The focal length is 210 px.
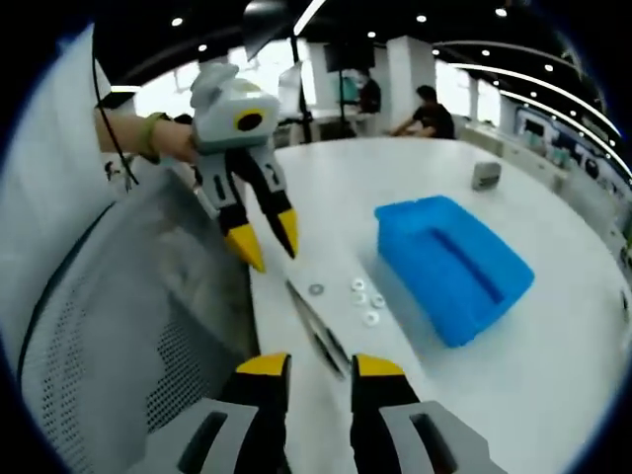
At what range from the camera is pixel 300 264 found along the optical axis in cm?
24.4

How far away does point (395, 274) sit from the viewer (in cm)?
22.0

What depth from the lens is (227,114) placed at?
13.0 cm

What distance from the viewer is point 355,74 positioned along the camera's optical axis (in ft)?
5.160

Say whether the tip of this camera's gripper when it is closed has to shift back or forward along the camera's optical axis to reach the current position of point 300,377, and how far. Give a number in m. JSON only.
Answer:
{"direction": "forward", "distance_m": 0.021}

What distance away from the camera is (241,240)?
174 millimetres

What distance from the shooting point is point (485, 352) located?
134 mm

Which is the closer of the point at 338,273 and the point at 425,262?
the point at 425,262

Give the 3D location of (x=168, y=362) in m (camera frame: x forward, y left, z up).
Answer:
(0.128, 0.130, -0.096)

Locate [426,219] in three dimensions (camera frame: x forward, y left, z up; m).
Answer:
(0.256, -0.145, 0.044)

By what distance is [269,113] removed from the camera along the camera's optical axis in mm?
151

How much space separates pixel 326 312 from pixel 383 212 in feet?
0.410

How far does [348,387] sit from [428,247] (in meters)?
0.193

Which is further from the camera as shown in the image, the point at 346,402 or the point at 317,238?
the point at 317,238

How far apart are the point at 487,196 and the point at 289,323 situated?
19.23 inches

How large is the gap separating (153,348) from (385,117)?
4696 mm

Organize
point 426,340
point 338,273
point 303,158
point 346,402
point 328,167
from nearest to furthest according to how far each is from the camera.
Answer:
point 346,402, point 426,340, point 338,273, point 328,167, point 303,158

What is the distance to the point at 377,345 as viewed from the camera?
16.3 centimetres

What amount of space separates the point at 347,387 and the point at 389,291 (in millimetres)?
105

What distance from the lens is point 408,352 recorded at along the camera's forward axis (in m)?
0.153

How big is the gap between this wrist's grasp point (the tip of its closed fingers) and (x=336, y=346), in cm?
4.3

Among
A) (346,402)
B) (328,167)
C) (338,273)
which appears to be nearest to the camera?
(346,402)

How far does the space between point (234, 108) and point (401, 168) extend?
1.458 feet

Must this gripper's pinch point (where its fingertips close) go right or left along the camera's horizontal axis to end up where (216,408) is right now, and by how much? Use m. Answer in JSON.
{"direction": "left", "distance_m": 0.040}

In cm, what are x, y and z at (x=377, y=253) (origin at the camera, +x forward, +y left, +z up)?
(24.7, -7.1, -0.1)

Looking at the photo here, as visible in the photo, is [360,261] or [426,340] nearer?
[426,340]

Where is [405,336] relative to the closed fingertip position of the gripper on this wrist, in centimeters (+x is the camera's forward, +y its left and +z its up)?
(3.9, -7.3, -1.3)
